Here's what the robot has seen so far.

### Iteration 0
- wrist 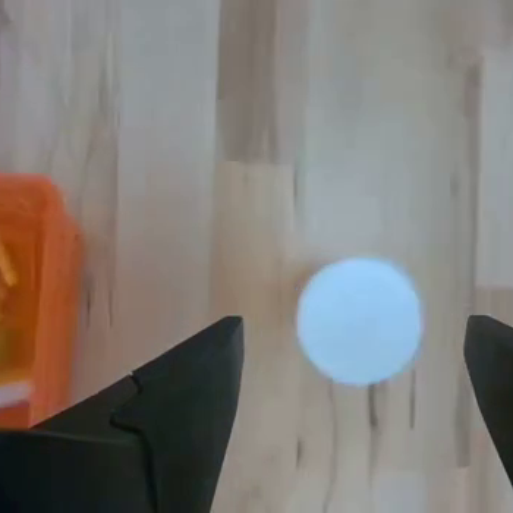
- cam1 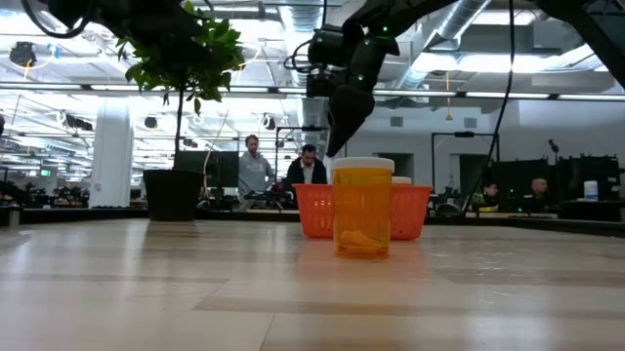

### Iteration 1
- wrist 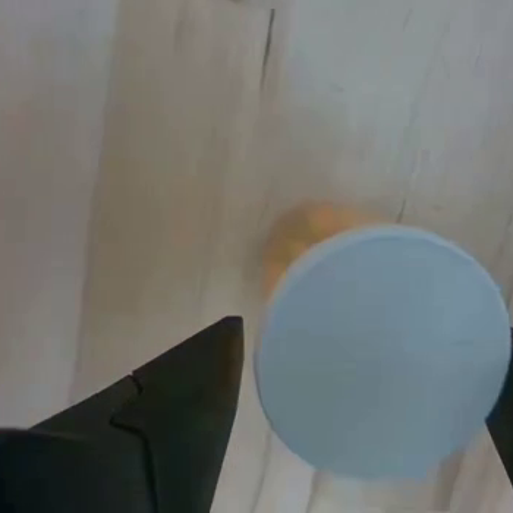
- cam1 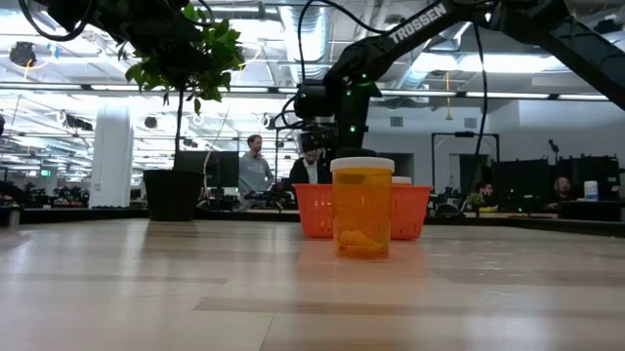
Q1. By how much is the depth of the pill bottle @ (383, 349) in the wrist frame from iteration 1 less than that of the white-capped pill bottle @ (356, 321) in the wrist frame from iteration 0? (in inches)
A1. 3.4

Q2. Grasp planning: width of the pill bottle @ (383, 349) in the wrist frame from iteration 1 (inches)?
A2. 1.7

